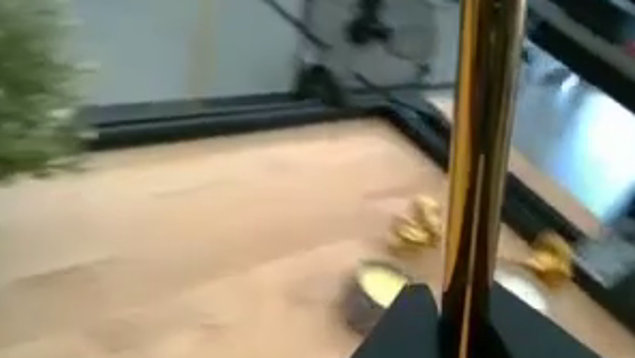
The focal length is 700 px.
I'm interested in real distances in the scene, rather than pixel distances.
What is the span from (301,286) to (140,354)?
0.496 feet

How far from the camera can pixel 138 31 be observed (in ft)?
8.72

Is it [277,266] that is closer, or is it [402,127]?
[277,266]

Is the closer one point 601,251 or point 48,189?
point 48,189

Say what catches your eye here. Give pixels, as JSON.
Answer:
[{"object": "candle stick holder", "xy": [485, 116]}]

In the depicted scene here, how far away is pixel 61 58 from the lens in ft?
1.21

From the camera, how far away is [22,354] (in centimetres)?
41.0

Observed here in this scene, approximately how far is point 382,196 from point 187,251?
24.8 centimetres

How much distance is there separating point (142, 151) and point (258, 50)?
2413mm

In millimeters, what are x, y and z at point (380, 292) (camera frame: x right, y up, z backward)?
(49, -88, -532)

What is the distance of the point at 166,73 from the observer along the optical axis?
2.50m

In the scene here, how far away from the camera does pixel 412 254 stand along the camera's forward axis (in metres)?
0.63

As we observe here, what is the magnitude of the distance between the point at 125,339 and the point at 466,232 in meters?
0.40

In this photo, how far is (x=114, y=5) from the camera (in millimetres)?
2749

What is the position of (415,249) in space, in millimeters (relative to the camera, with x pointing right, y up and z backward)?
(91, -65, -634)

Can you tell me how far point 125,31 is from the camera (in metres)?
2.62

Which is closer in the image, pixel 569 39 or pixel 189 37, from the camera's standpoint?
pixel 569 39

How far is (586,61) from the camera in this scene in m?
1.04
